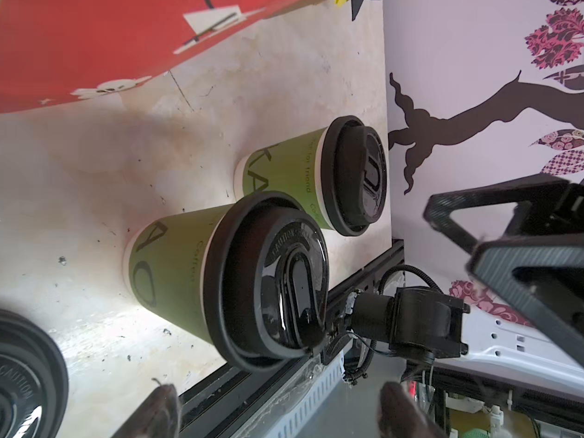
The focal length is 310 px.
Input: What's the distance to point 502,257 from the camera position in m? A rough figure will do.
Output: Approx. 0.14m
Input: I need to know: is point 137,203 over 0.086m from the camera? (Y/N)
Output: Y
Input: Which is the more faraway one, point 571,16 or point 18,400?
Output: Point 571,16
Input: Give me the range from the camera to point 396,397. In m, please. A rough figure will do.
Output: Approx. 0.09m
